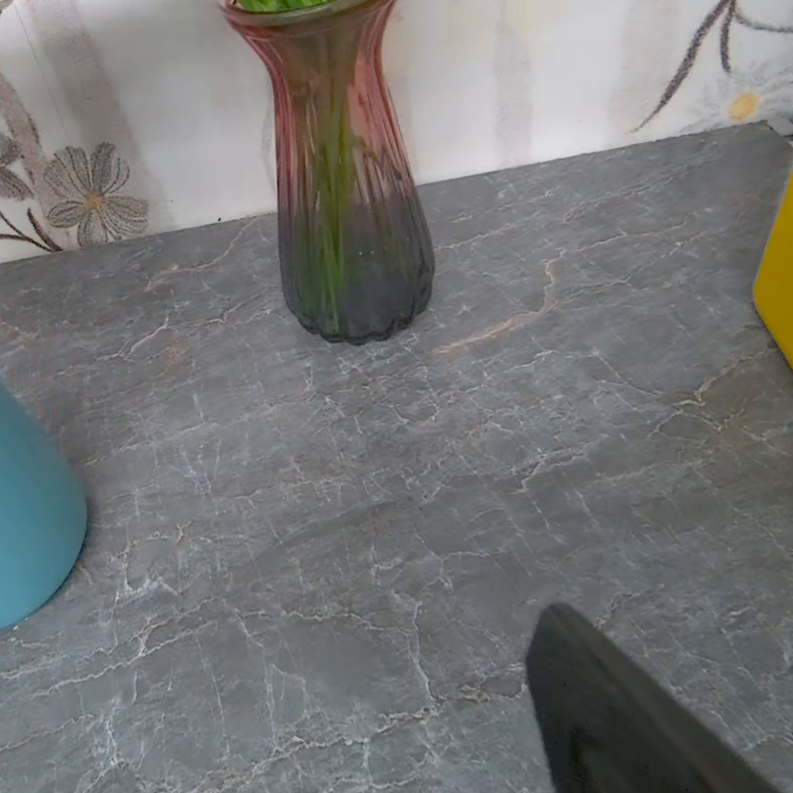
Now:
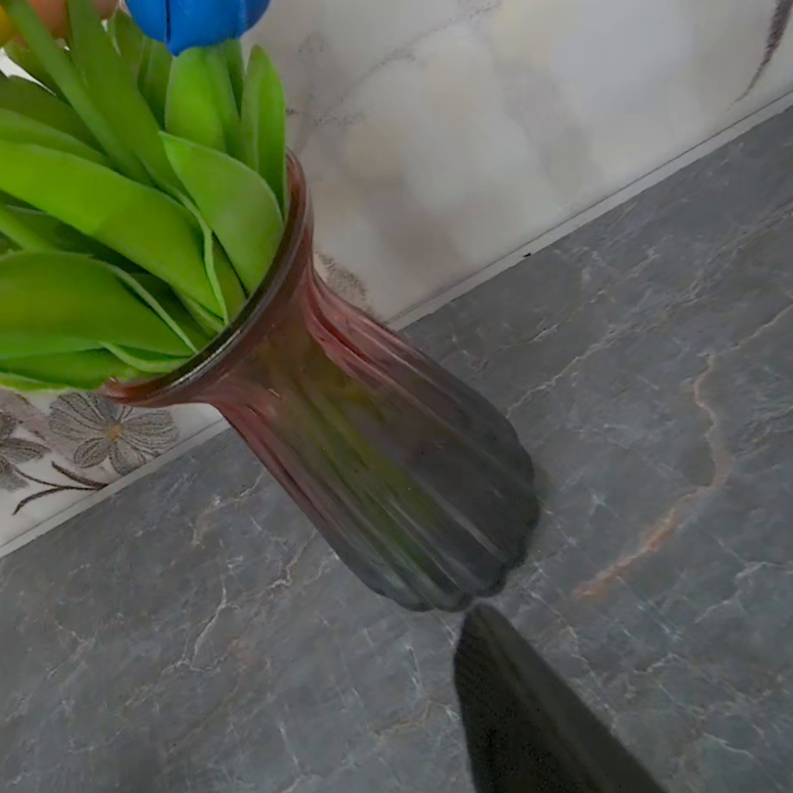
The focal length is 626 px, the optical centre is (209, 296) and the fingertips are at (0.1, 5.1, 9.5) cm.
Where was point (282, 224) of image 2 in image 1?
out of view
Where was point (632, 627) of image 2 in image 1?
[464, 370]
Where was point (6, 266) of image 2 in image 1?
out of view
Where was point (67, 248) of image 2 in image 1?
out of view
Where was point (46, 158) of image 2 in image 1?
out of view
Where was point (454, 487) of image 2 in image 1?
[387, 257]
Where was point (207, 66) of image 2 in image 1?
out of view
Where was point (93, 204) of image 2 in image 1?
out of view
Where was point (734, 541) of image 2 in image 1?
[541, 338]
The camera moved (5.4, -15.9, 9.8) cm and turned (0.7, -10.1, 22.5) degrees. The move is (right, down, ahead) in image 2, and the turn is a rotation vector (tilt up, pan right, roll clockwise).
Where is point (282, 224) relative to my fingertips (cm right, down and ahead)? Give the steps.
Match in image 1: out of view, so can't triangulate
Depth by eye ≈ 18.5 cm
Right of the camera = (x - centre x) · depth / focal length = (282 - 209) · 18.5 / 626 = 2.2 cm
Down from the camera = (y - centre y) · depth / focal length = (224 - 296) · 18.5 / 626 = -2.1 cm
Offset = (right, down, depth) - fingertips = (2.2, -2.1, 18.5) - (0.1, 5.1, 9.5) = (2.1, -7.2, 9.0) cm
Between the fingers? no
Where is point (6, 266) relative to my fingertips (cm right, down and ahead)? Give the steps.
Match in image 1: out of view, so can't triangulate
Depth by eye ≈ 14.5 cm
Right of the camera = (x - centre x) · depth / focal length = (6 - 209) · 14.5 / 626 = -4.7 cm
Down from the camera = (y - centre y) · depth / focal length = (266 - 296) · 14.5 / 626 = -0.7 cm
Offset = (right, down, depth) - fingertips = (-4.7, -0.7, 14.5) - (0.1, 5.1, 9.5) = (-4.8, -5.8, 5.0) cm
Between the fingers? no
